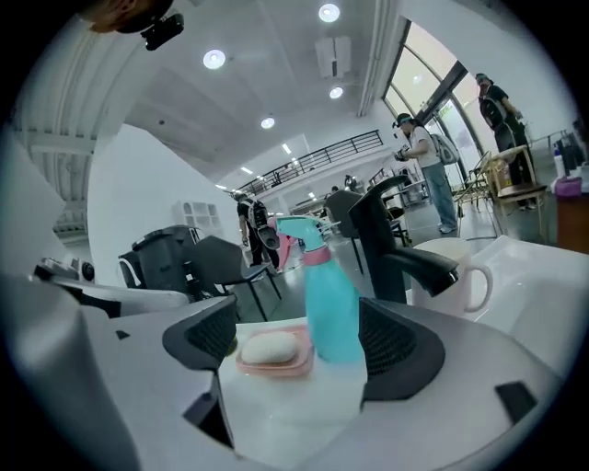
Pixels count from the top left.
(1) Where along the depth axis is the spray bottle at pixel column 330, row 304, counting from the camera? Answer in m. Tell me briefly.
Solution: About 0.14 meters.
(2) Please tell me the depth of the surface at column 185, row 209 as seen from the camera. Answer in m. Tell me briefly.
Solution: 2.19 meters or so.
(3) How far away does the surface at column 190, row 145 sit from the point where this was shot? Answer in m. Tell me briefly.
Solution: Maybe 4.39 meters.
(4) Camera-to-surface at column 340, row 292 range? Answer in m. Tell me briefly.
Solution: That's 0.15 meters.
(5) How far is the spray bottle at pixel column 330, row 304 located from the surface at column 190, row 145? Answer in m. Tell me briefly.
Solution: Close to 7.10 meters.
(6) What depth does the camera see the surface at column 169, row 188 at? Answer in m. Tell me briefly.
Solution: 2.09 meters.
